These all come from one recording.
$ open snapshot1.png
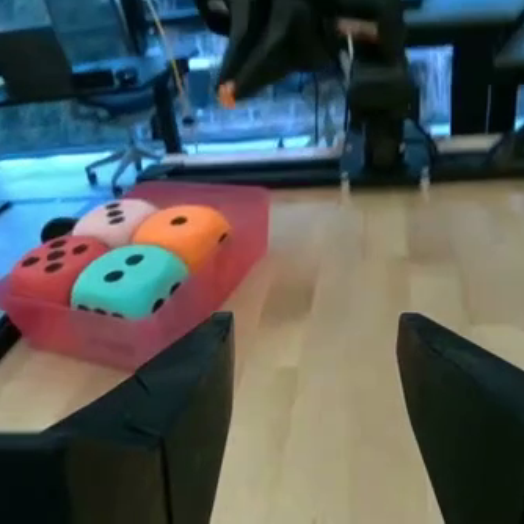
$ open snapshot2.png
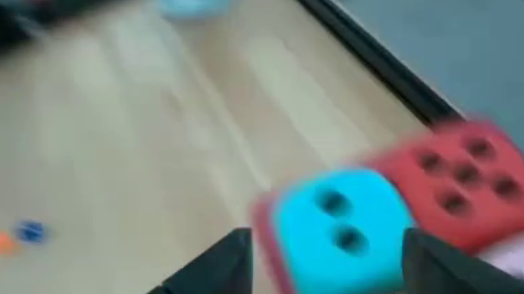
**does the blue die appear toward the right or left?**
right

